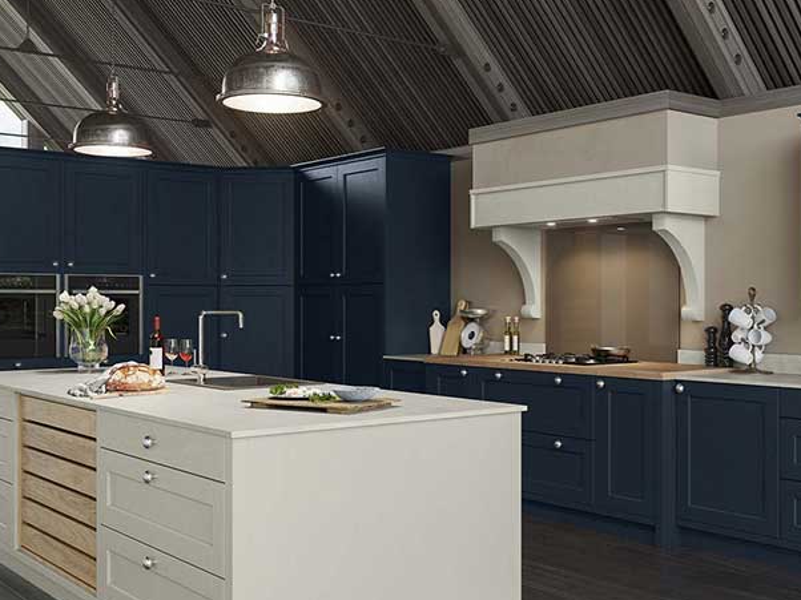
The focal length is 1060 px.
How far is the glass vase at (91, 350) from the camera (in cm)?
534.8
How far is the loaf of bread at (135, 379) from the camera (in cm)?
436.3
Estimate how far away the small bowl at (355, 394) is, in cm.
381.2
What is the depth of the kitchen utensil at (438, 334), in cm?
763.3
